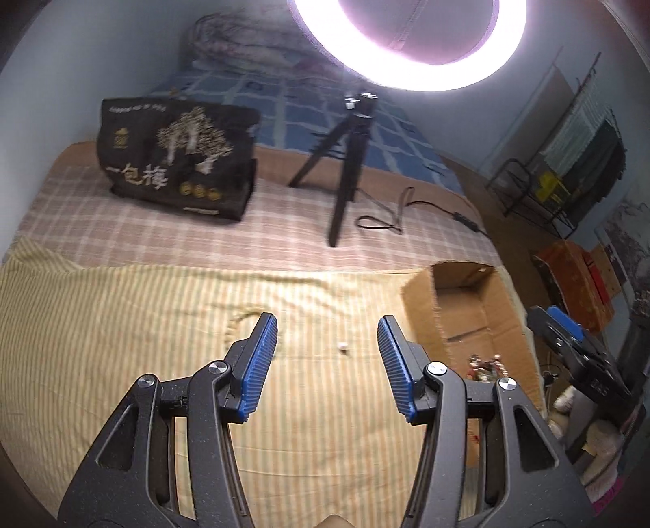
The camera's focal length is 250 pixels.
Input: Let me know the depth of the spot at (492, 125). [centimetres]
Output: approx. 146.8 centimetres
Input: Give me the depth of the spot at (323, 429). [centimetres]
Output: approx. 20.3 centimetres
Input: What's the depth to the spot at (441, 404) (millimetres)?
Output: approx. 59 millimetres
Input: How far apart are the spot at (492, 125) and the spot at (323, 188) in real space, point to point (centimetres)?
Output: approx. 193.1 centimetres
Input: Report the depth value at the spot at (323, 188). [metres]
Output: approx. 0.417 metres
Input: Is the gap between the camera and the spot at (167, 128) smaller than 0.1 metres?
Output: no
